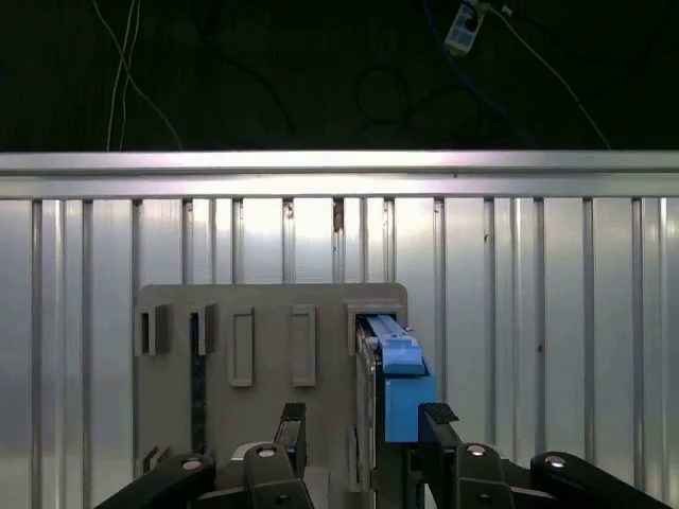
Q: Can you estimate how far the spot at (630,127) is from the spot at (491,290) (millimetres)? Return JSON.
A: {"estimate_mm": 1150}
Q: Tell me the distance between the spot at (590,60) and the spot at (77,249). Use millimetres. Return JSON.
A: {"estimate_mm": 1350}
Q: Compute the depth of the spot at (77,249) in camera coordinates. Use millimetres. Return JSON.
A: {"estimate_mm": 331}
